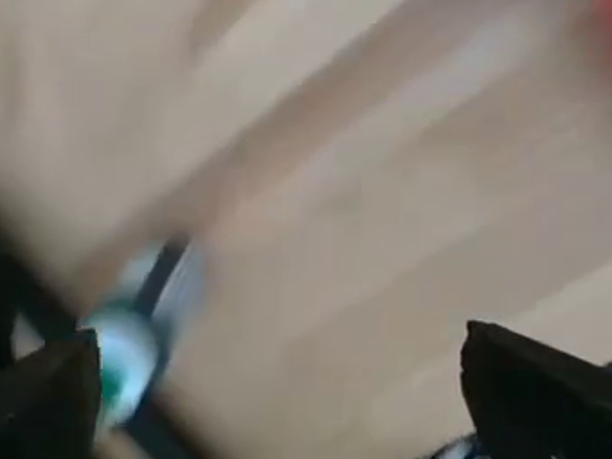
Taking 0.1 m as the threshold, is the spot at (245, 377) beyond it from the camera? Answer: yep
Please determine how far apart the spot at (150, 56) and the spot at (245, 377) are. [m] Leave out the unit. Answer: 0.166
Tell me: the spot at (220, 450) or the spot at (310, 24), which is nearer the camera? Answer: spot at (310, 24)
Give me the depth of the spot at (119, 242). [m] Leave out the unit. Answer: 0.279
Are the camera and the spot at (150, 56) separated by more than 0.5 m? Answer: nope
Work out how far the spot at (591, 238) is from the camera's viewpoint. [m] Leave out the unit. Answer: 0.274
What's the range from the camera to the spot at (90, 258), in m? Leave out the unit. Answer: 0.283
